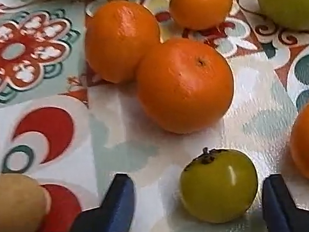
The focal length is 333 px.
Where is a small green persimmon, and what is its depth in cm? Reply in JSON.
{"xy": [219, 186], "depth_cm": 11.1}
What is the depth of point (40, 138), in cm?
14.9
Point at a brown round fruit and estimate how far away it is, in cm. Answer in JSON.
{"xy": [16, 207], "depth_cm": 10.6}
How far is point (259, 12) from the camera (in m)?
0.206
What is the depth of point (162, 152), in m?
0.145
